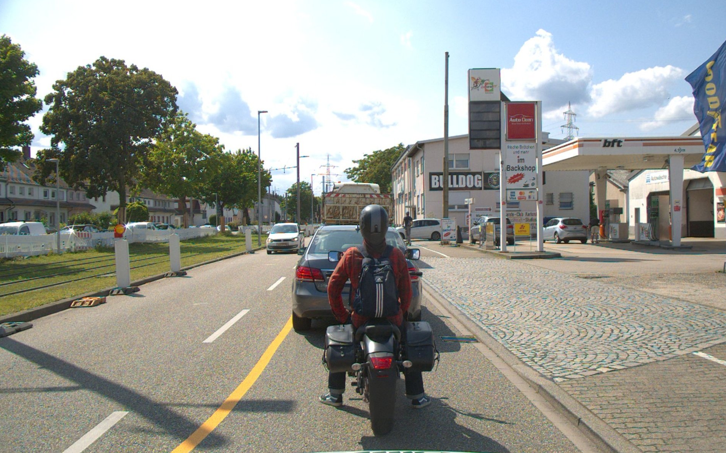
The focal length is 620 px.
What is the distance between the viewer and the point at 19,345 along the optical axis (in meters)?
8.39

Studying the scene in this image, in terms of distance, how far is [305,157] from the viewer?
69729 millimetres

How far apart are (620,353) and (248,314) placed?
579cm

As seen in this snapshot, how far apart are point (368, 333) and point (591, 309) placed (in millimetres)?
6502

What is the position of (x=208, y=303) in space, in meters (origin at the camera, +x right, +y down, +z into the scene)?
(-3.00, 1.42, 12.00)

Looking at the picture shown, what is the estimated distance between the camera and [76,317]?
10.9 metres

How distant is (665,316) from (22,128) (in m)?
25.0

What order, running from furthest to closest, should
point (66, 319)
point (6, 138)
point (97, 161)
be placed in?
point (97, 161)
point (6, 138)
point (66, 319)

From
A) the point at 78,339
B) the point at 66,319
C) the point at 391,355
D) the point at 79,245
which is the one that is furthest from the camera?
the point at 79,245

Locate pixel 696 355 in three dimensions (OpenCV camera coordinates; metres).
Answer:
(3.60, 1.33, 6.62)

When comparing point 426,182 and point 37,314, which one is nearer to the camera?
point 37,314

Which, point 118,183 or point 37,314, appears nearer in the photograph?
point 37,314

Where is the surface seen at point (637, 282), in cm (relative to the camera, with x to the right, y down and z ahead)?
(623, 120, 1394)

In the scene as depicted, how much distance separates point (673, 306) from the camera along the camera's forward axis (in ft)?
32.9

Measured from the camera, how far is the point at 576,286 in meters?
13.4

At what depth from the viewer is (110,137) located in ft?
135

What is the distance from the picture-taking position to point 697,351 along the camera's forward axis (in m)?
6.88

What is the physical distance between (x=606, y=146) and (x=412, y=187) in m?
31.6

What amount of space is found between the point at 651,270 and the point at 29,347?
50.8ft

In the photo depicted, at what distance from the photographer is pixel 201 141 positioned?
5746 centimetres

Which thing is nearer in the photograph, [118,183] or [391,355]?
[391,355]

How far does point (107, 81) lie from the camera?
3927 cm

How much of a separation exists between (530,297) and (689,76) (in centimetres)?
972
